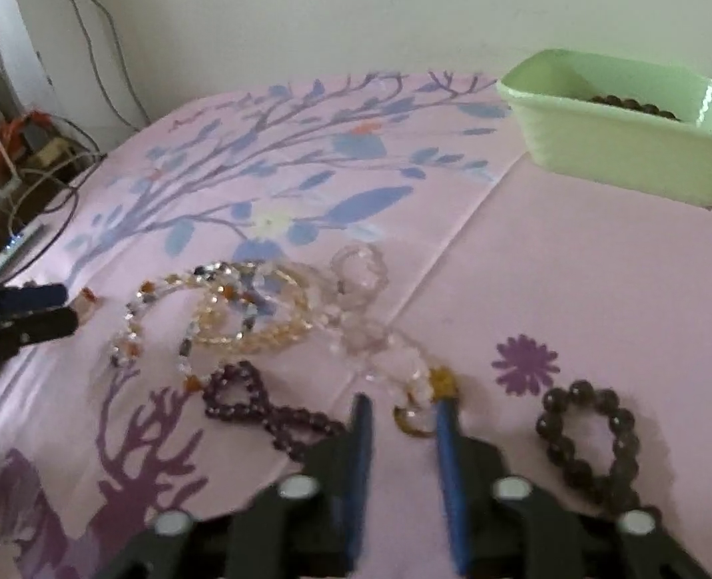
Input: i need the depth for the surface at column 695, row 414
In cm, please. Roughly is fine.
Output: ~10 centimetres
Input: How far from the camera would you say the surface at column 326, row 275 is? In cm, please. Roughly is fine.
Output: ~21 centimetres
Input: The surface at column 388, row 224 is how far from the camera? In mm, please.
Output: ~223 millimetres
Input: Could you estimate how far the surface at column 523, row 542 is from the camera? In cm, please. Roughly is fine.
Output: ~6 centimetres
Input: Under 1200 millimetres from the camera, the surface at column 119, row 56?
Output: yes
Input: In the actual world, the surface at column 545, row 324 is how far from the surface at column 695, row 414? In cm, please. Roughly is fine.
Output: ~7 centimetres
